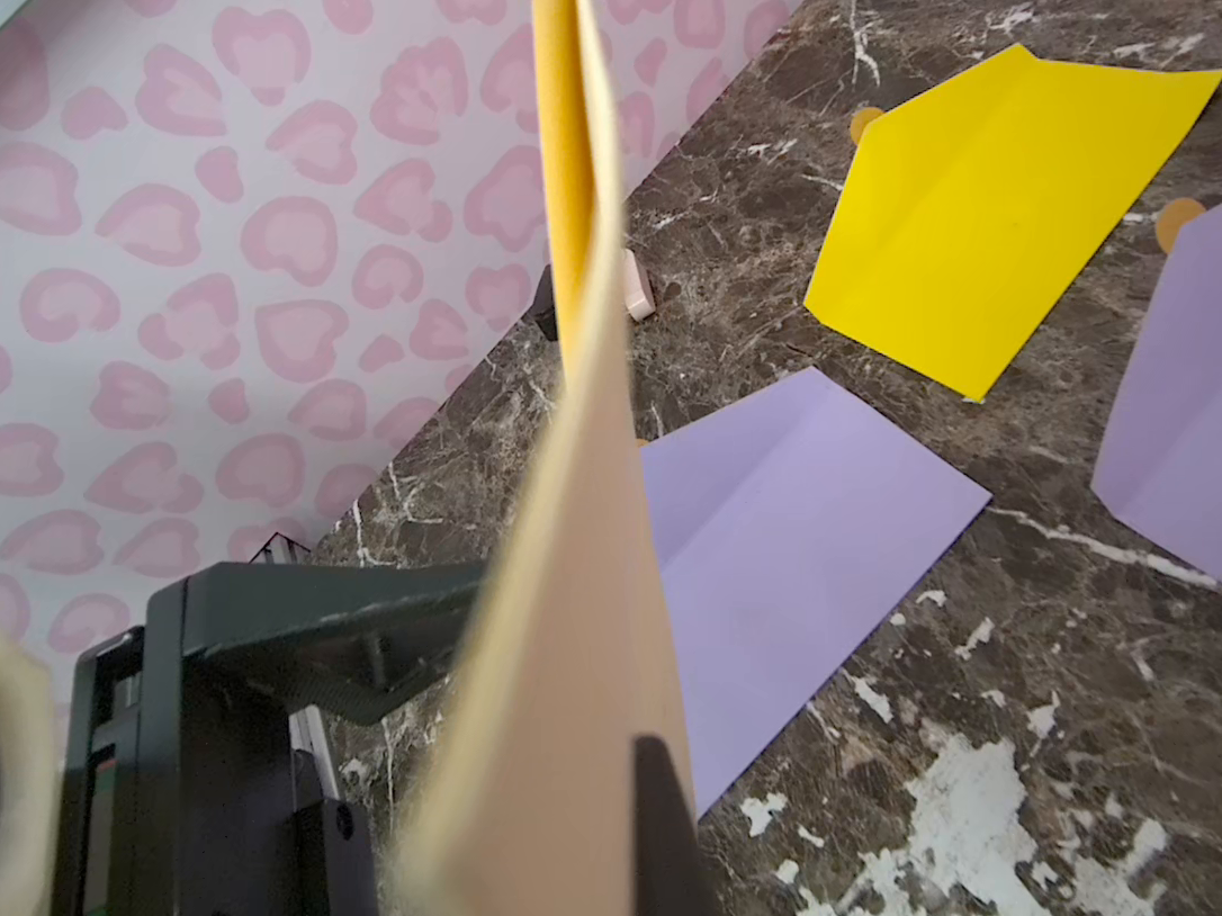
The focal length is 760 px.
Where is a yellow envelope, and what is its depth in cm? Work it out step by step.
Location: (997, 177)
Edge pixels: (904, 105), (1093, 251)
Size in pixels = √((1093 − 904)² + (251 − 105)²) = 239 px
Actual size ≈ 14.2 cm
Distance = focal length × actual size ÷ size in pixels = 760 × 14.2 ÷ 239 = 45.2 cm
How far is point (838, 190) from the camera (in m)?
0.528
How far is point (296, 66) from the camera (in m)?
0.555
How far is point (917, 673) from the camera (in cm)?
33.5
